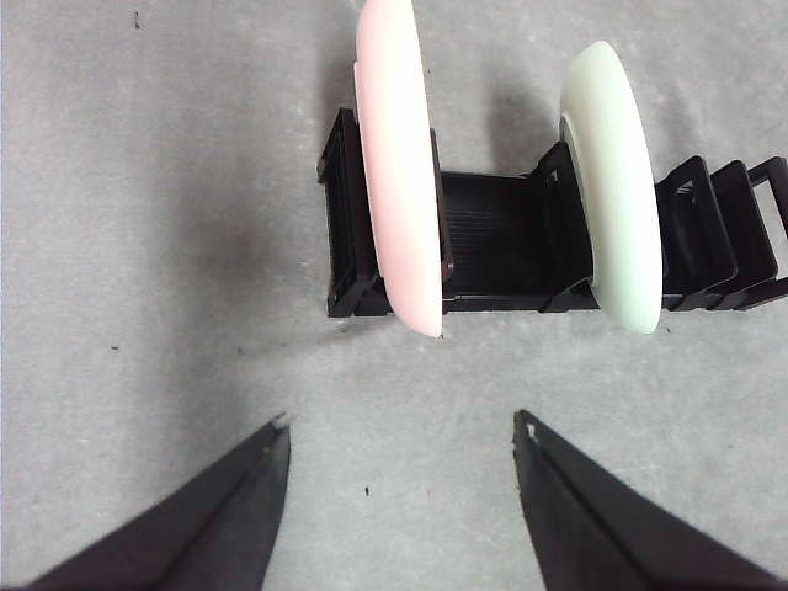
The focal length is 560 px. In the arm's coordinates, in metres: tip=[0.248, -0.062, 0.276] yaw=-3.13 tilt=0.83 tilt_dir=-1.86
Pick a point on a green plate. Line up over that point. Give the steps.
Green plate: at (611, 184)
Going straight down, the gripper lands at: (279, 510)
Offset right in the image ≈ 0.150 m
Offset up in the image ≈ 0.160 m
Image right, in the arm's axes = (cos(yaw), sin(yaw)) = (cos(-3.13), sin(-3.13)) = (-1.000, -0.012)
Image up, in the arm's axes = (-sin(yaw), cos(yaw)) = (0.012, -1.000)
Move = offset right × image right + offset up × image up = 0.150 × (-1.000, -0.012) + 0.160 × (0.012, -1.000) = (-0.148, -0.162) m
New position = tip + move = (0.248, -0.062) + (-0.148, -0.162) = (0.100, -0.224) m
Distance to move = √((-0.148)² + (-0.162)²) = 0.219 m
Lined up before moving (within 0.02 m)? 0.219 ≥ 0.02, so no
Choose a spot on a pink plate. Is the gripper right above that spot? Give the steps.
Pink plate: at (402, 161)
Going straight down, the gripper lands at: (279, 510)
Offset right in the image ≈ 0.024 m
Offset up in the image ≈ 0.136 m
Image right, in the arm's axes = (cos(yaw), sin(yaw)) = (cos(-3.13), sin(-3.13)) = (-1.000, -0.012)
Image up, in the arm's axes = (-sin(yaw), cos(yaw)) = (0.012, -1.000)
Move = offset right × image right + offset up × image up = 0.024 × (-1.000, -0.012) + 0.136 × (0.012, -1.000) = (-0.022, -0.136) m
New position = tip + move = (0.248, -0.062) + (-0.022, -0.136) = (0.226, -0.198) m
Distance to move = √((-0.022)² + (-0.136)²) = 0.138 m
Lined up (within 0.02 m)? 0.138 ≥ 0.02, so no
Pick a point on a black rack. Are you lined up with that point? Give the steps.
Black rack: at (494, 234)
Going straight down, the gripper lands at: (279, 510)
Offset right in the image ≈ 0.152 m
Offset up in the image ≈ 0.210 m
Image right, in the arm's axes = (cos(yaw), sin(yaw)) = (cos(-3.13), sin(-3.13)) = (-1.000, -0.012)
Image up, in the arm's axes = (-sin(yaw), cos(yaw)) = (0.012, -1.000)
Move = offset right × image right + offset up × image up = 0.152 × (-1.000, -0.012) + 0.210 × (0.012, -1.000) = (-0.149, -0.212) m
New position = tip + move = (0.248, -0.062) + (-0.149, -0.212) = (0.099, -0.274) m
Distance to move = √((-0.149)² + (-0.212)²) = 0.259 m
Lined up (within 0.02 m)? 0.259 ≥ 0.02, so no
